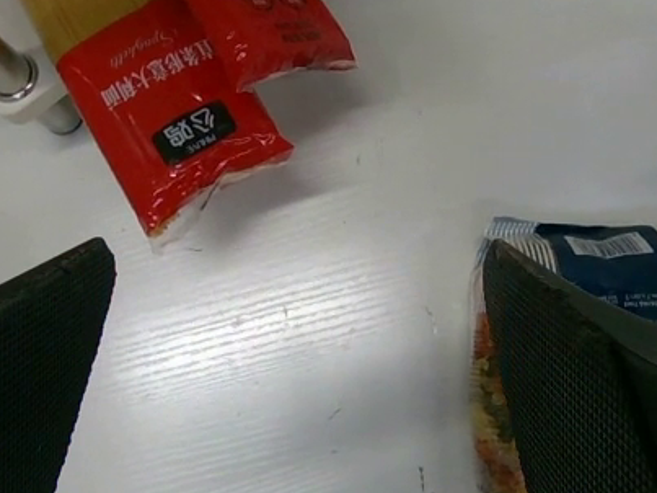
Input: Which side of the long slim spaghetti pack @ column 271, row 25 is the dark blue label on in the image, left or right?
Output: Right
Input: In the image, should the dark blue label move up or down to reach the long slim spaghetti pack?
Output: Up
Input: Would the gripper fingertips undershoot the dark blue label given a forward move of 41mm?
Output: Yes
